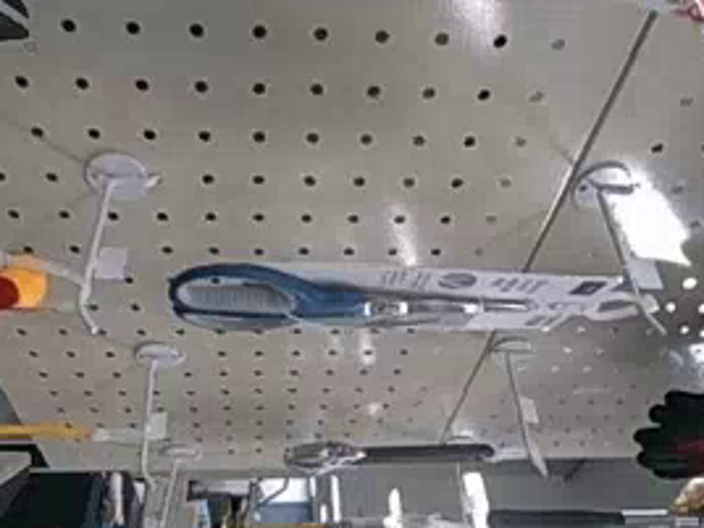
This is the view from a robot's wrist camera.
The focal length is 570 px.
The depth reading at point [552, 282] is 264mm.
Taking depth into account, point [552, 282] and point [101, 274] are 208mm apart.
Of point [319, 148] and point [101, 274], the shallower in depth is point [101, 274].
